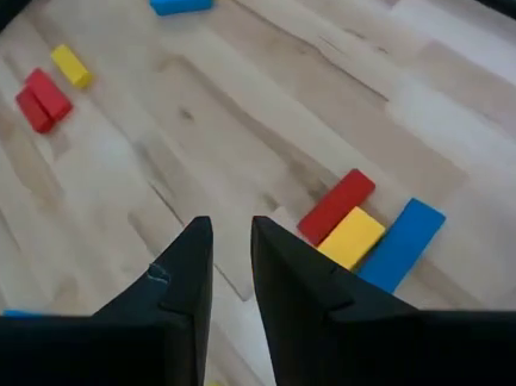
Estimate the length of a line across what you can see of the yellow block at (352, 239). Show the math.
Physical size ≈ 3.0 cm
Edge pixels: (337, 225), (366, 251)
Size in the image = √((366 - 337)² + (251 - 225)²) = 39 px
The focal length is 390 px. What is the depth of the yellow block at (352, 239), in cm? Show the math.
Depth = focal length · physical size / size in the image = 390 · 3.0 / 39 = 30.0 cm
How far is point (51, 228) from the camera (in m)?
0.464
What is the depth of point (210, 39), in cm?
46.8
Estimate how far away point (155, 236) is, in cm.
41.3
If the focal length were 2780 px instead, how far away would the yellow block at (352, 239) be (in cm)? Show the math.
Depth = focal length · physical size / size in the image = 2780 · 3.0 / 39 = 213.8 cm
